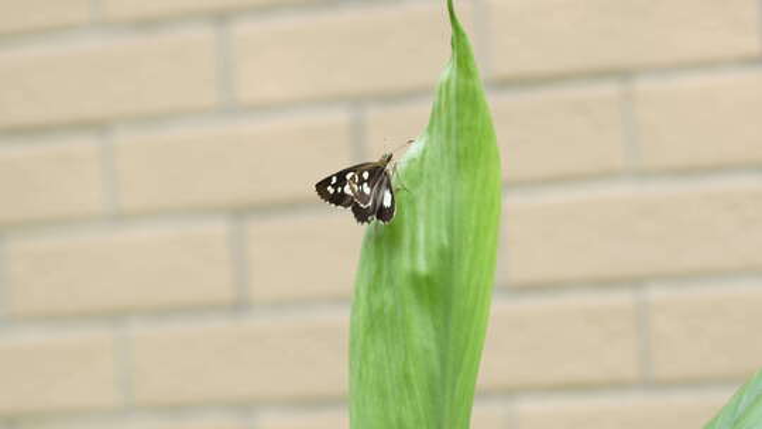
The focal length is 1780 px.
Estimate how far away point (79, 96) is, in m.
1.325
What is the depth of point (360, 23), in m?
1.274
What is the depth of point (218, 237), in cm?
129.7
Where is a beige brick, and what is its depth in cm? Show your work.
Pixel: (531, 130)
Edges: (370, 127), (621, 133)
Size in pixels = √((621 − 370)² + (133 − 127)²) = 251 px
True size ≈ 17.5 cm
Distance from the camera = focal length × true size / size in pixels = 1780 × 17.5 / 251 = 124.1 cm
